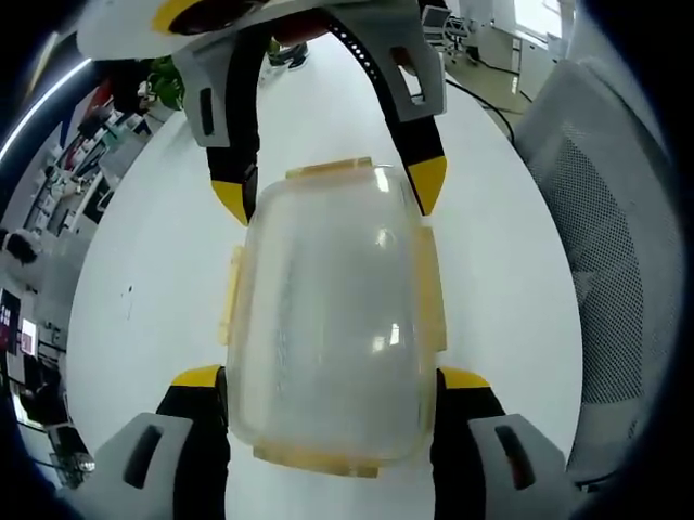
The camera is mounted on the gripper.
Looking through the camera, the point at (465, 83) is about 63.5 inches away.
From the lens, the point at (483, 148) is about 8.6 inches away.
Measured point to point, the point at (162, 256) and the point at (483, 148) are 18.8 inches apart.
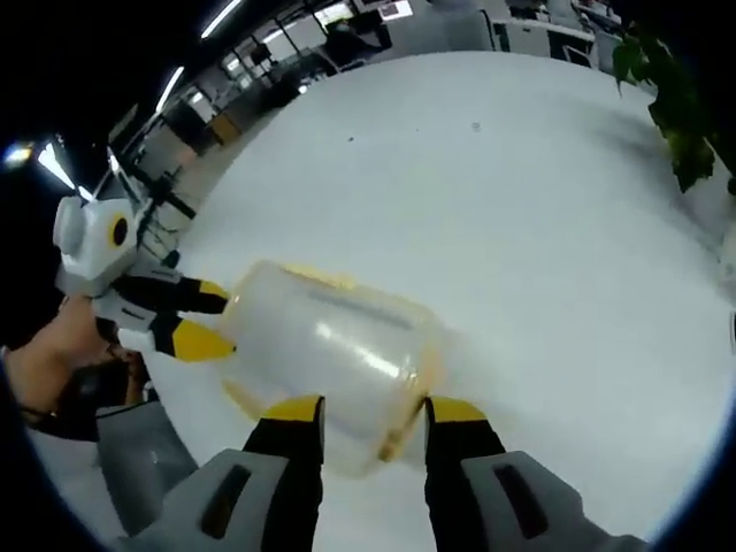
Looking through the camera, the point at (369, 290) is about 9.1 inches away.
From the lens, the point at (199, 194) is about 111.7 inches away.
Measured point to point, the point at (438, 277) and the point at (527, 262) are 3.3 inches apart.
